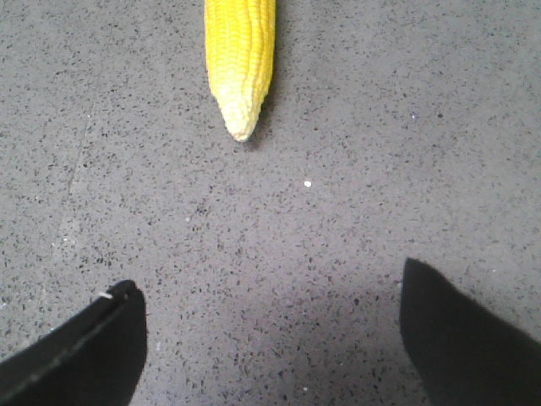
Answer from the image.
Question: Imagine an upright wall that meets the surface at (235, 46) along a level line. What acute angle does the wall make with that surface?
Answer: 79°.

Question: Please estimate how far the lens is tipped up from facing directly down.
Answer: 24°.

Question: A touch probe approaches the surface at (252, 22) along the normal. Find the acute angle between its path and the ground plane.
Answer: 66°.

